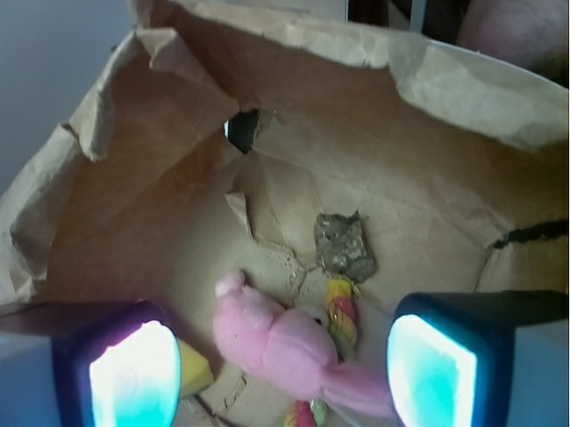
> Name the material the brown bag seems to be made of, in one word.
Paper
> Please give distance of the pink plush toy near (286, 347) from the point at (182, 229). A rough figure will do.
109 mm
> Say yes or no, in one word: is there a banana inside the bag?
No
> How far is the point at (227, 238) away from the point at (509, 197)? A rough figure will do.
157 mm
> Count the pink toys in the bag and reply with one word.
One
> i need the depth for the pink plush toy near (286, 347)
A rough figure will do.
125 mm
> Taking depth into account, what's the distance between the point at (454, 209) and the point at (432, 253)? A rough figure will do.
27 mm
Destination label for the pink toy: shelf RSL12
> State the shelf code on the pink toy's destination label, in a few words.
Shelf RSL12
